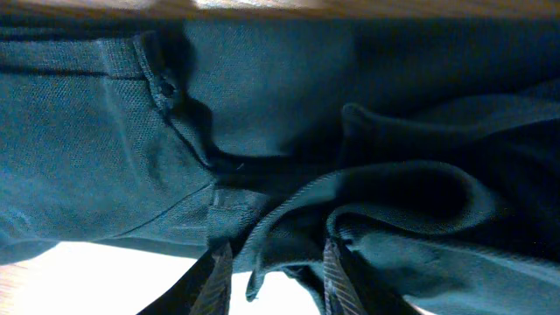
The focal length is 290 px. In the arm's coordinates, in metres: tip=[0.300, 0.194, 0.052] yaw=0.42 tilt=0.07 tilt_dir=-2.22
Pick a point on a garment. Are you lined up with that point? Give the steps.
Garment: at (273, 136)
Where the gripper would land: (280, 218)
Gap right in the picture ≈ -0.006 m
Gap up in the picture ≈ 0.024 m
Picture right, in the arm's axes = (cos(yaw), sin(yaw)) = (cos(0.42), sin(0.42)) = (0.913, 0.408)
Picture up, in the arm's axes = (-sin(yaw), cos(yaw)) = (-0.408, 0.913)
Move = gap right * picture right + gap up * picture up = -0.006 * (0.913, 0.408) + 0.024 * (-0.408, 0.913) = (-0.015, 0.019) m
Target = tip + move = (0.300, 0.194) + (-0.015, 0.019) = (0.285, 0.213) m
Length of the move = sqrt((-0.015)^2 + 0.019^2) = 0.024 m
Lined up (within 0.02 m)? 0.024 >= 0.02, so no
